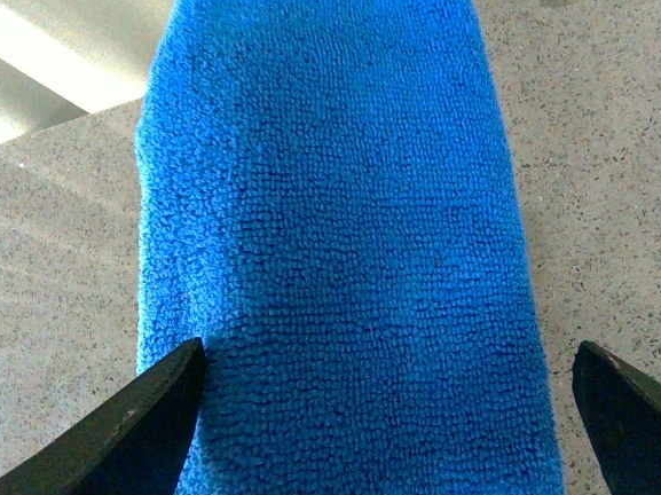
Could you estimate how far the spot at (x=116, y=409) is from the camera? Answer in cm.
7.4 centimeters.
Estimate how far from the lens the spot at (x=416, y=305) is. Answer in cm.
10.3 centimeters.
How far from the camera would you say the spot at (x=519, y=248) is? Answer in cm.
11.1 centimeters.
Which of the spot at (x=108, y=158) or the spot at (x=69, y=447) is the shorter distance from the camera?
The spot at (x=69, y=447).
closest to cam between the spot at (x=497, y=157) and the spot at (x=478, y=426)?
The spot at (x=478, y=426).
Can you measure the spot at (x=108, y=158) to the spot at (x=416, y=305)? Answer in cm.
35.9 centimeters.
